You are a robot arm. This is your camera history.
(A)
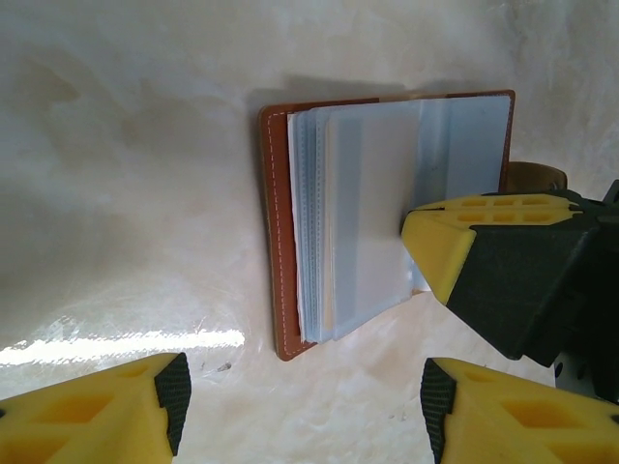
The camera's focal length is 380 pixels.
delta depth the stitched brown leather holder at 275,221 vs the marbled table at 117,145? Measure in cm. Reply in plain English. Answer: By about 3.1 centimetres.
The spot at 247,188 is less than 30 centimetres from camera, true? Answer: yes
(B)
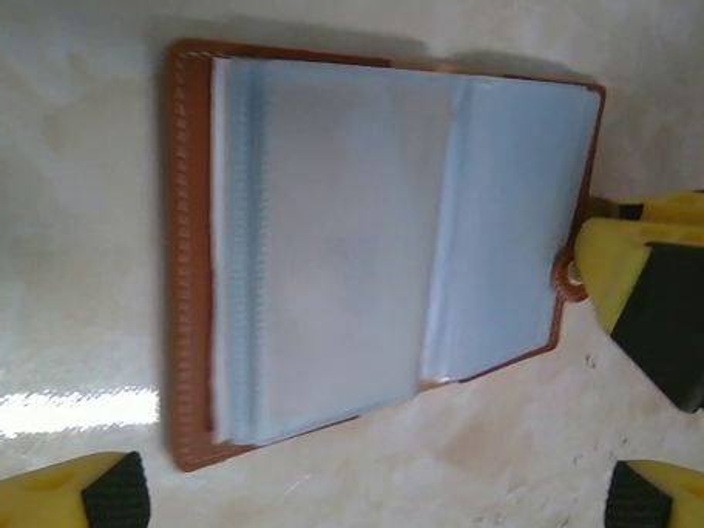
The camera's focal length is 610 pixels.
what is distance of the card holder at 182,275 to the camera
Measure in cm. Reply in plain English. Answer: It's about 14.2 centimetres away.
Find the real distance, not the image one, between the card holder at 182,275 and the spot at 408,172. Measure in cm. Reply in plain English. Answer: Close to 6.5 centimetres.
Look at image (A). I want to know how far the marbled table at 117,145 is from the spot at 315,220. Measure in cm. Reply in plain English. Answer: 7.1 centimetres
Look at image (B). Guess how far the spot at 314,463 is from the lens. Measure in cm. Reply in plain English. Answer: I'd say 18.7 centimetres.
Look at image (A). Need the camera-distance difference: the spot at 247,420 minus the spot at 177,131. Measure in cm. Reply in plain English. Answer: by 4.7 centimetres
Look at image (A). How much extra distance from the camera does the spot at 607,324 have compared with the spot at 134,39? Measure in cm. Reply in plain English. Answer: Depth difference is 2.7 centimetres.
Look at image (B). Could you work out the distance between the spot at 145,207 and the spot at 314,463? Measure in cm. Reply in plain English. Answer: Roughly 9.6 centimetres.
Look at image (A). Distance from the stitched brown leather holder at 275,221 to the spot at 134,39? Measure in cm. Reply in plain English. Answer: 7.0 centimetres
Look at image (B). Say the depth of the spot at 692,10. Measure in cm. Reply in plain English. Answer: Its depth is about 24.1 centimetres.
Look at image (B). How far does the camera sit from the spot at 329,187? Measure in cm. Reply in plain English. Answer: 15.1 centimetres, roughly.
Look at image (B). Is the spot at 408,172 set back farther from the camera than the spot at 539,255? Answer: no
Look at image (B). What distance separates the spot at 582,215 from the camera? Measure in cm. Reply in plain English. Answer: Roughly 22.8 centimetres.
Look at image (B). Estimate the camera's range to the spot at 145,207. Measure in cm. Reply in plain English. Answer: The camera is 13.5 centimetres from the spot at 145,207.
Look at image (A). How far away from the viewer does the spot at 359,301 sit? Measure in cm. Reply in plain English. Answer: I'd say 17.0 centimetres.
